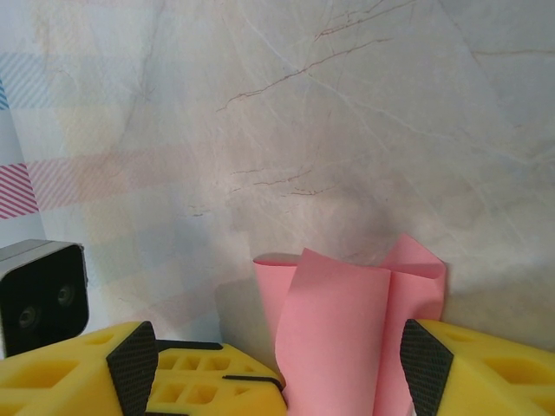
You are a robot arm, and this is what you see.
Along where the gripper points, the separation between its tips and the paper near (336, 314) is 1.1 centimeters.
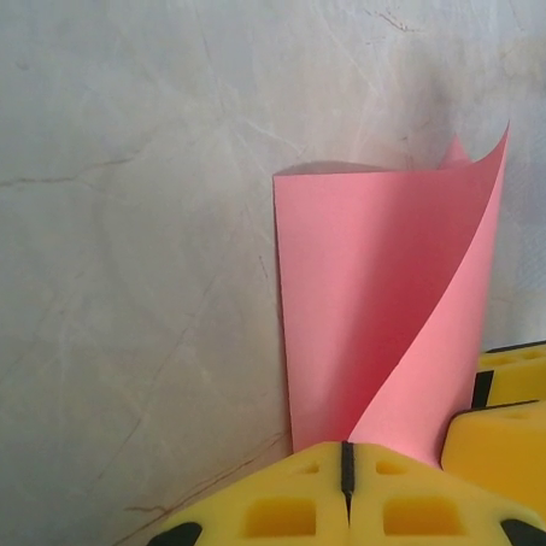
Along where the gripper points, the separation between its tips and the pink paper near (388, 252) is 3.3 centimeters.
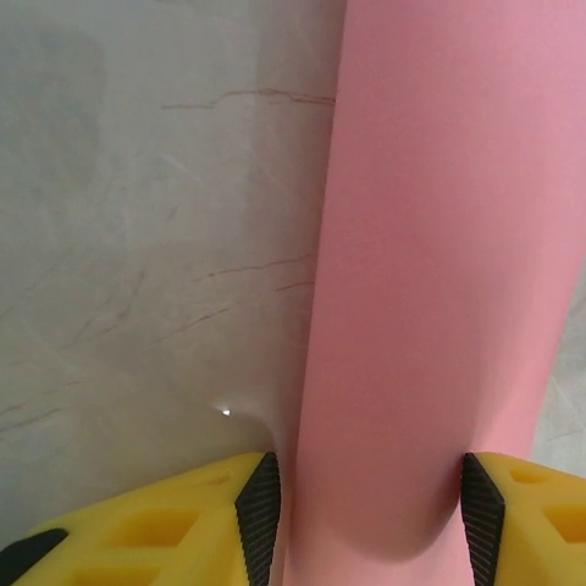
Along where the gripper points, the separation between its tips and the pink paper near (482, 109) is 2.3 centimeters.
